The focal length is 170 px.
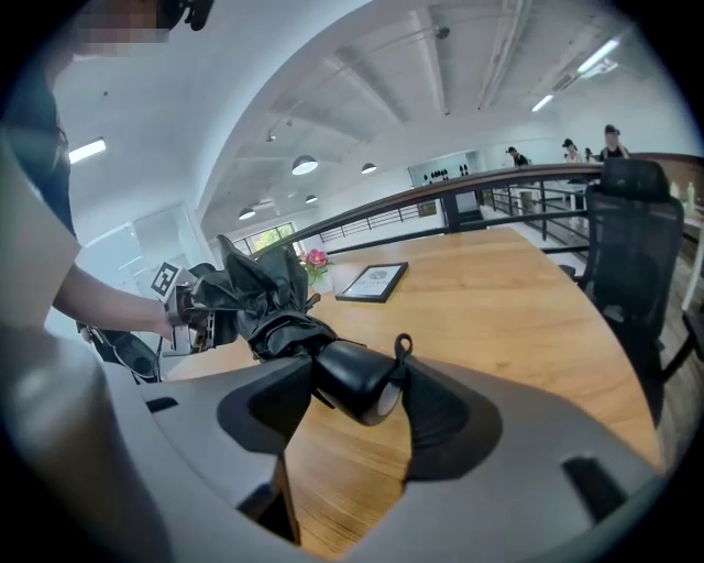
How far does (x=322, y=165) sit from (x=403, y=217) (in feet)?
12.21

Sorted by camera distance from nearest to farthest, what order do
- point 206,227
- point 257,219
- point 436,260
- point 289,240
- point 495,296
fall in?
point 495,296 < point 436,260 < point 289,240 < point 206,227 < point 257,219

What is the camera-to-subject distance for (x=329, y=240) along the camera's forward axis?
6.99 metres

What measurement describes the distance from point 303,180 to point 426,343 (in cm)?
682.3

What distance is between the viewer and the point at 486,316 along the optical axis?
0.23m

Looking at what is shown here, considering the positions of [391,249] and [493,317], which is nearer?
[493,317]

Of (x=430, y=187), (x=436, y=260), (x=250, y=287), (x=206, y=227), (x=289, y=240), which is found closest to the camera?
(x=250, y=287)

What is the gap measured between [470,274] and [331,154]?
6.51m

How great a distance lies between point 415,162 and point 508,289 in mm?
7128

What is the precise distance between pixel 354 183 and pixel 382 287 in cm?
681.3

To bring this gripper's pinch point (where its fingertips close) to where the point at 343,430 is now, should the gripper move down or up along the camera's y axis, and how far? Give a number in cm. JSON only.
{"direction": "down", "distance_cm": 13.0}

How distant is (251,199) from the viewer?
4.66 m

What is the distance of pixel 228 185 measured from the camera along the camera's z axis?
150.42 inches

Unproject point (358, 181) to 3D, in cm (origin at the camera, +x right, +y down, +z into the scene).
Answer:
(12.0, -383.1, 605.2)

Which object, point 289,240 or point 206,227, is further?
point 206,227

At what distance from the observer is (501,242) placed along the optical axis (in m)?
0.44

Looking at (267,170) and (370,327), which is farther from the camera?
(267,170)

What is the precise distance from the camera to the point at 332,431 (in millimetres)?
160

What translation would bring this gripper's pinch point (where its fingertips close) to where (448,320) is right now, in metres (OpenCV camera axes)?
(0.167, 0.019, 0.152)

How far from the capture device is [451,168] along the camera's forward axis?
17.771ft

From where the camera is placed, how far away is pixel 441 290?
1.113 ft

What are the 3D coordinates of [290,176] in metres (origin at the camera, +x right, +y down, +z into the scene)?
(-2.289, -3.648, 5.184)

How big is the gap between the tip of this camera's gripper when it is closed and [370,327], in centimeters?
21.7

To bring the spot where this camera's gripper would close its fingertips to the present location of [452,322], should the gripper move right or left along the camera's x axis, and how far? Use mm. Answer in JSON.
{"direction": "right", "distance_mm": 170}

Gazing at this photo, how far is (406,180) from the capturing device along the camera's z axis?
20.095ft

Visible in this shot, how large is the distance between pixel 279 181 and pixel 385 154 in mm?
3978

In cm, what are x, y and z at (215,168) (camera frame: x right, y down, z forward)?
(-165.1, -129.5, 139.7)
